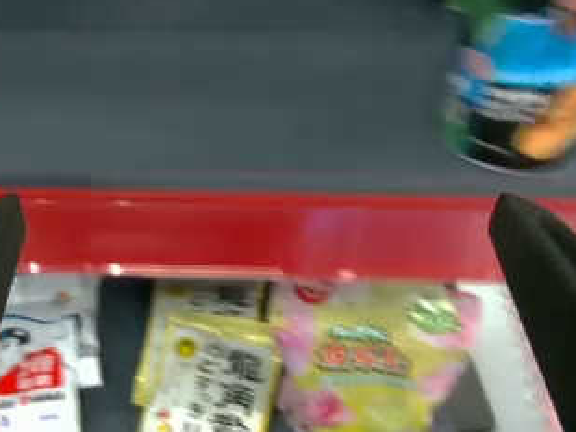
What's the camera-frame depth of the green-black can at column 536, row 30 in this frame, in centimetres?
The camera is 24.5 cm from the green-black can at column 536, row 30.
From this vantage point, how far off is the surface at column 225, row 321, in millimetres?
Maybe 684 mm.
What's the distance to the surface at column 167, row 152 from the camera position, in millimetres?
Around 276 mm.
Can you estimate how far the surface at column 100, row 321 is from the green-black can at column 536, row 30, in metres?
That's roughly 0.587 m.
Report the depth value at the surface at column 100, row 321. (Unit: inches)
Somewhere near 27.4 in.
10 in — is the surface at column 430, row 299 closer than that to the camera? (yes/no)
No
